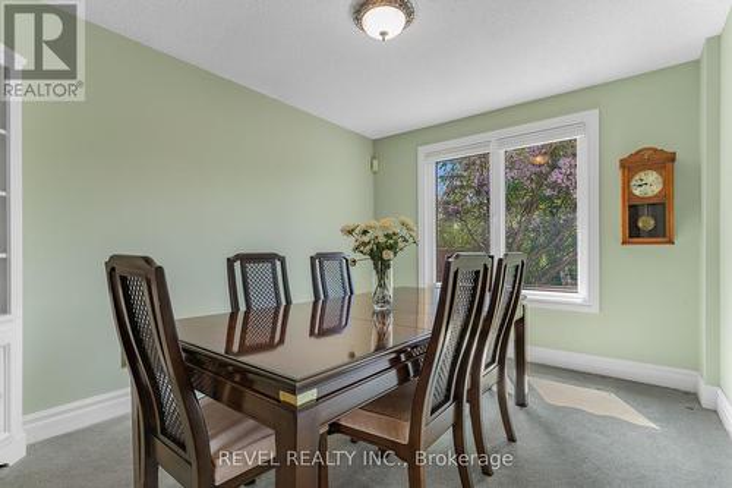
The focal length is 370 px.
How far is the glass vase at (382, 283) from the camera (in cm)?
206.8
